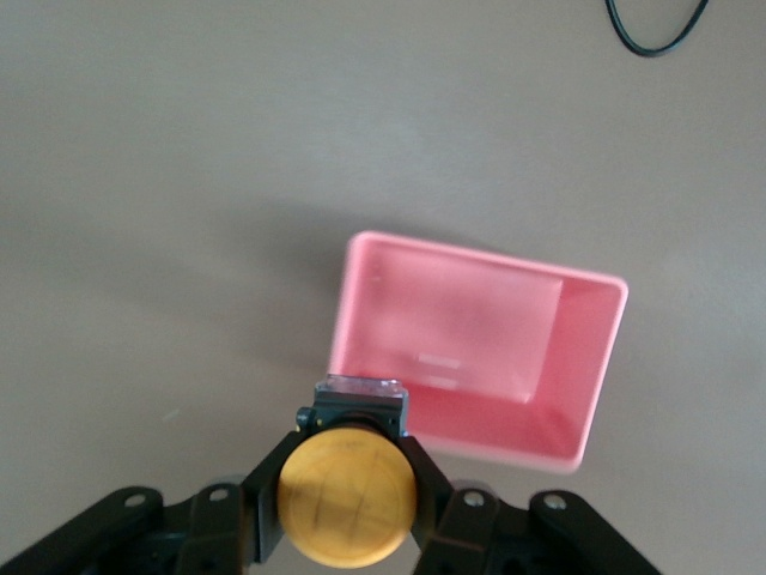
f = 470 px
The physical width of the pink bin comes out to 14.3 centimetres.
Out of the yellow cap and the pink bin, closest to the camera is the yellow cap.
